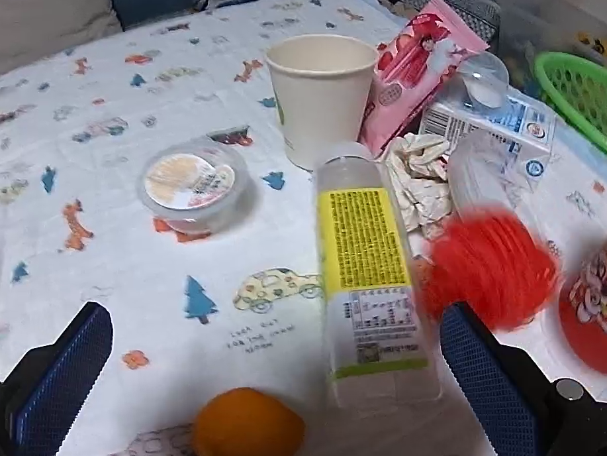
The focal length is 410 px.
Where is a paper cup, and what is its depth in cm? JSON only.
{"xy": [323, 76], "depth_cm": 23.6}
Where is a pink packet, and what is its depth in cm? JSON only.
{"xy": [429, 50], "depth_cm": 26.5}
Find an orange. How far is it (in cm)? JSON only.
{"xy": [245, 432], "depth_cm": 14.7}
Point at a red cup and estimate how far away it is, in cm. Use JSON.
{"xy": [598, 321], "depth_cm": 14.6}
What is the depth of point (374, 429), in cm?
16.4
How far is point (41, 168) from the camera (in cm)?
31.8
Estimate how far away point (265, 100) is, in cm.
37.1
